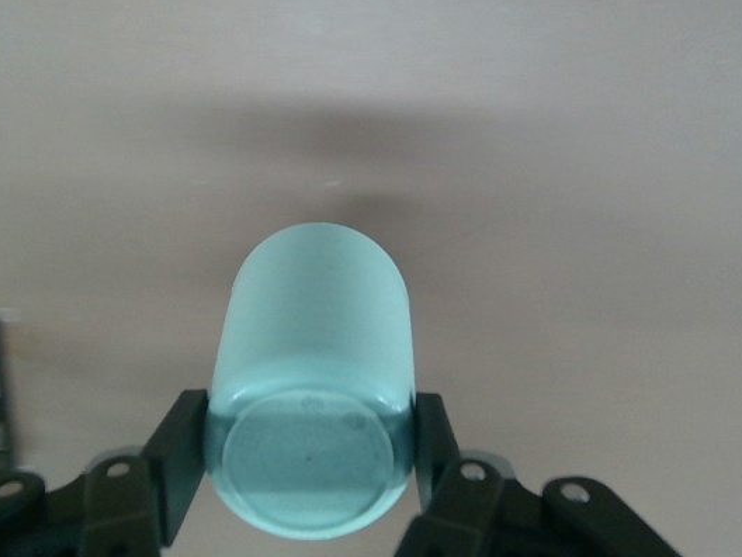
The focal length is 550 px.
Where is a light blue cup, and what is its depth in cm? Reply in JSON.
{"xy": [308, 445], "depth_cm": 13.8}
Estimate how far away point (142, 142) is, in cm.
34.9
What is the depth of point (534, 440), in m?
0.405
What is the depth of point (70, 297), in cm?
37.7
